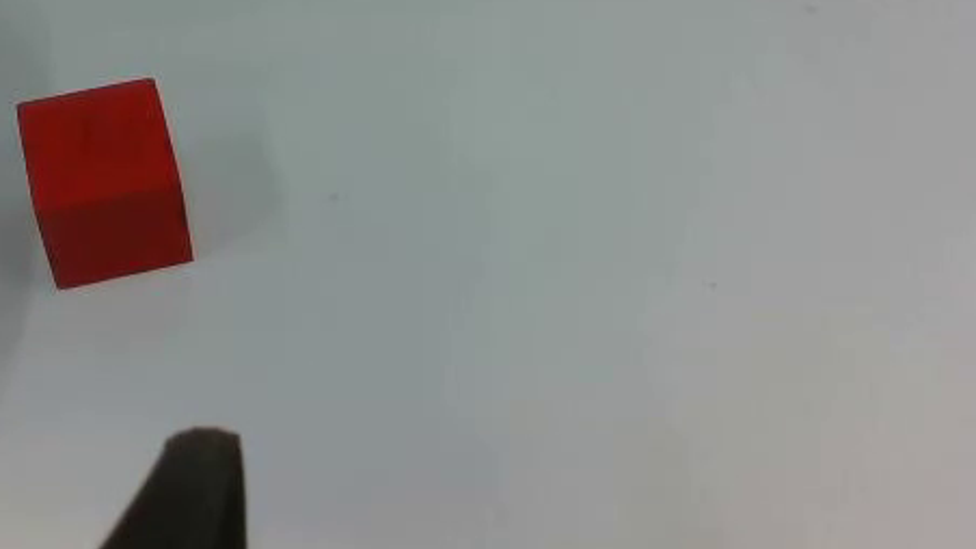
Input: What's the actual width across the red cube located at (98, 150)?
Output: 47 millimetres
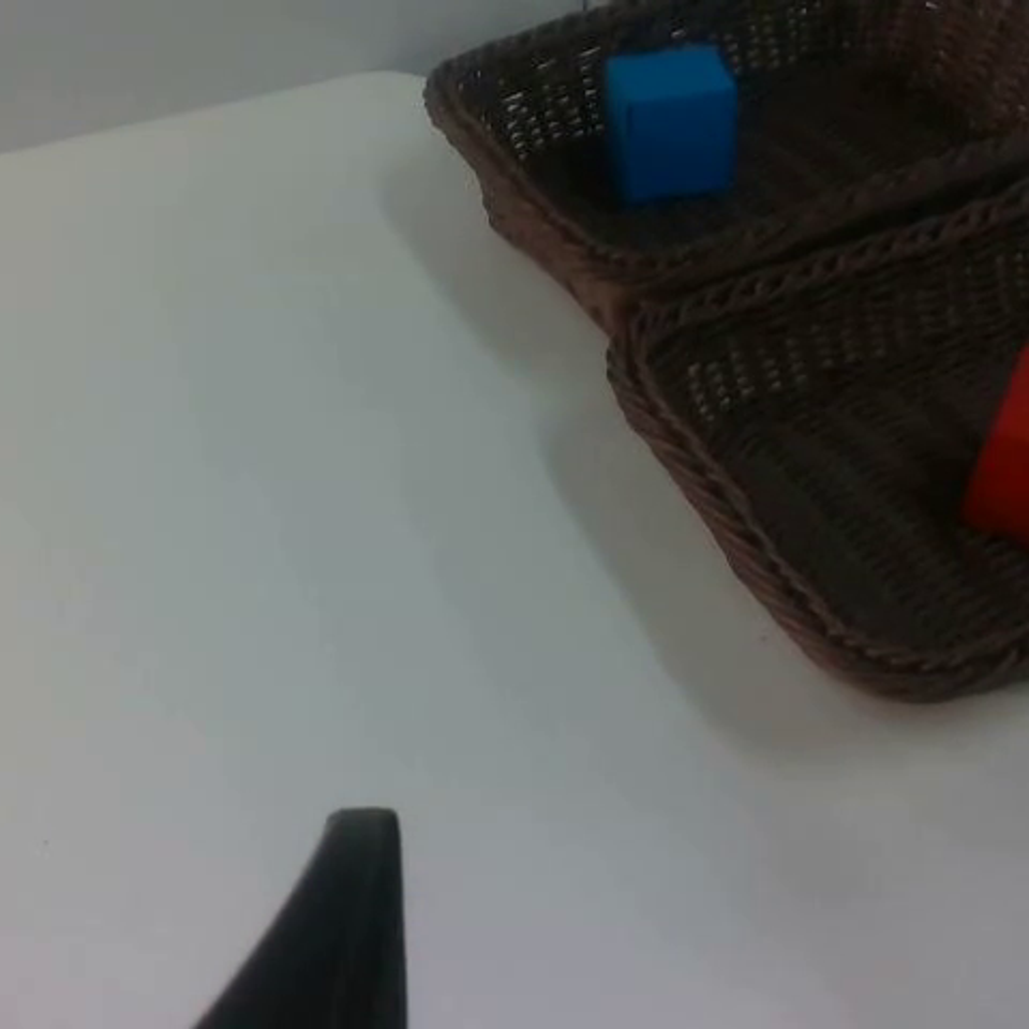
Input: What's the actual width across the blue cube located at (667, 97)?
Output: 58 millimetres
